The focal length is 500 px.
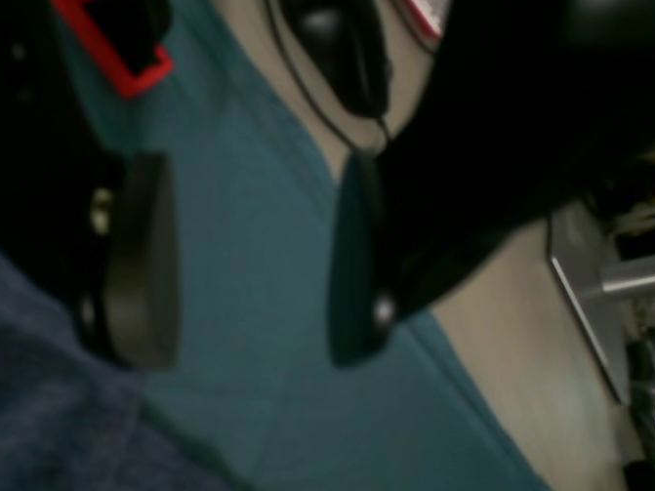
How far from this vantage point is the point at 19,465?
0.118 m

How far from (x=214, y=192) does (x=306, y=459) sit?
121mm

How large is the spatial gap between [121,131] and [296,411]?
13.6 cm

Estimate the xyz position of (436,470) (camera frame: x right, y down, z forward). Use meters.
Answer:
(0.061, 0.128, 0.294)

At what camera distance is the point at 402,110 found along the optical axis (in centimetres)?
42.7

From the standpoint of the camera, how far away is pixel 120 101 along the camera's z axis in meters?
0.187

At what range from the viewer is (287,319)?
228 mm

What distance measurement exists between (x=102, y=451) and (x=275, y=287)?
10.8cm

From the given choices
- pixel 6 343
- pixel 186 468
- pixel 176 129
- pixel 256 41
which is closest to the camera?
pixel 6 343

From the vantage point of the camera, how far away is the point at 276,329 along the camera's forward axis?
220mm

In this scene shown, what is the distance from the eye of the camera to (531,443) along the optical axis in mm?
428

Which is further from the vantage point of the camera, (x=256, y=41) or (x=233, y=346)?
(x=256, y=41)

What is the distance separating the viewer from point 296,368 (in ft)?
0.729

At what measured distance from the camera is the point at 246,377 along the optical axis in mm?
195

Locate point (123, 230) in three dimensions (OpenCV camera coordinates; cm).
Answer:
(-3.4, -0.3, 8.0)

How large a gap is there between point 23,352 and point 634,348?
33.29 inches

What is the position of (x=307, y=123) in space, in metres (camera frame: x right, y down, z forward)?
(-0.011, -0.071, 0.300)

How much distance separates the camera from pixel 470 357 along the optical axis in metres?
0.387

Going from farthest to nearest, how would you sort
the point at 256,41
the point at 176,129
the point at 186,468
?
the point at 256,41 → the point at 176,129 → the point at 186,468

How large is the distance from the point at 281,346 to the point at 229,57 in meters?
0.146

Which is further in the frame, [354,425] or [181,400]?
[354,425]

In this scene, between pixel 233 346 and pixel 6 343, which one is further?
pixel 233 346

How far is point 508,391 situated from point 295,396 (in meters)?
0.263
